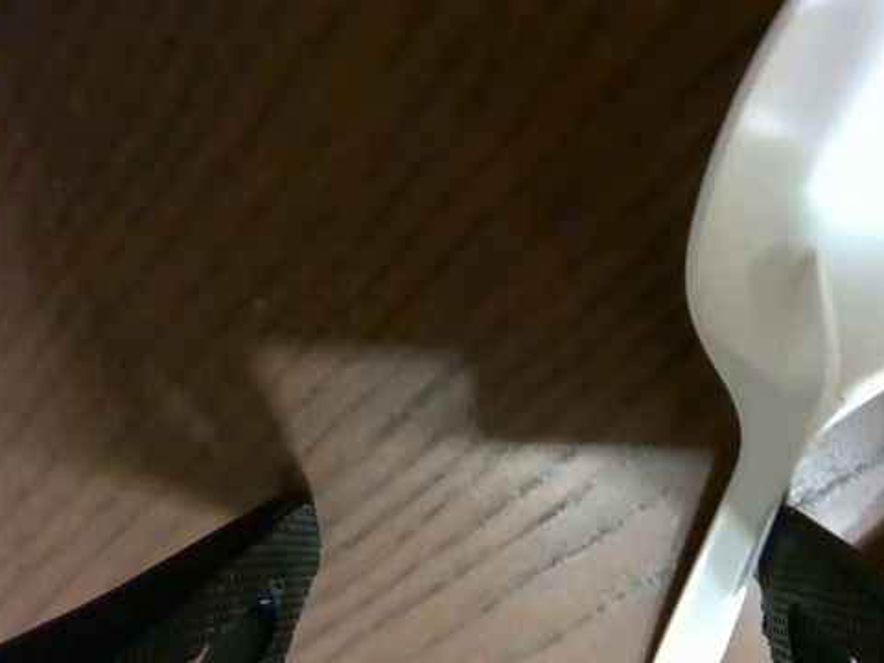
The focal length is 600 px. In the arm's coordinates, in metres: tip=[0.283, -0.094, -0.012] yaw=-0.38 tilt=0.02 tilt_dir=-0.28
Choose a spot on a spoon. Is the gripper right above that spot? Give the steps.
Spoon: pixel (862, 240)
Where the gripper would land: (530, 535)
Error right in the picture ≈ 0.040 m
Error up in the picture ≈ 0.051 m
Picture right, in the arm's axes = (cos(yaw), sin(yaw)) = (cos(-0.38), sin(-0.38)) = (0.929, -0.371)
Picture up, in the arm's axes = (-sin(yaw), cos(yaw)) = (0.371, 0.929)
Move = error right * picture right + error up * picture up = 0.040 * (0.929, -0.371) + 0.051 * (0.371, 0.929) = (0.056, 0.033) m
Target = tip + move = (0.283, -0.094) + (0.056, 0.033) = (0.339, -0.061) m
Length of the move = sqrt(0.056^2 + 0.033^2) = 0.065 m
Lined up (within 0.02 m)? 0.065 >= 0.02, so no
